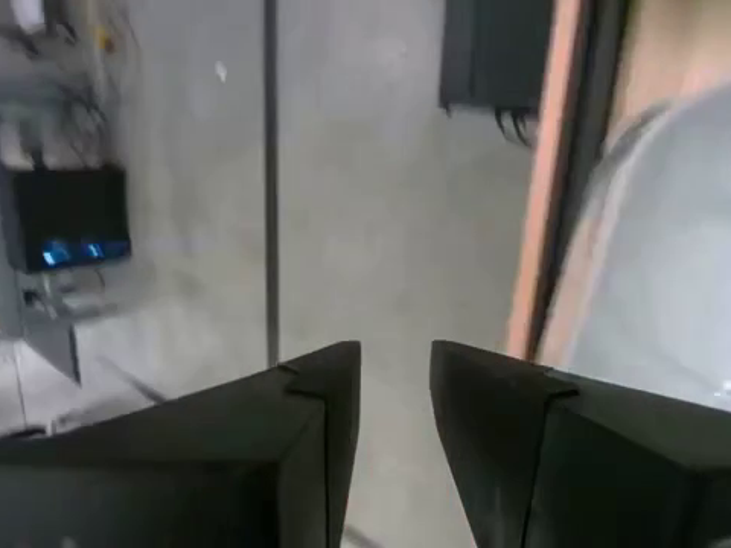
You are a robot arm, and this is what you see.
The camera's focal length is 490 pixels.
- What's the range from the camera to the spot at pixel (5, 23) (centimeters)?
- Its depth is about 243.5 centimeters.
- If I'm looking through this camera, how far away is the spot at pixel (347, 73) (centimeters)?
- It's roughly 147.7 centimeters from the lens.
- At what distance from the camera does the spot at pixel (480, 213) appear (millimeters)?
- Maybe 1256 millimeters.
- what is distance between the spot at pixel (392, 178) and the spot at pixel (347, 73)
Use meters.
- Roughly 0.356 meters in a straight line.
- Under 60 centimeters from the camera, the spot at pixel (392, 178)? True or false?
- False
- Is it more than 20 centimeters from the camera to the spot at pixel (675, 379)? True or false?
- True
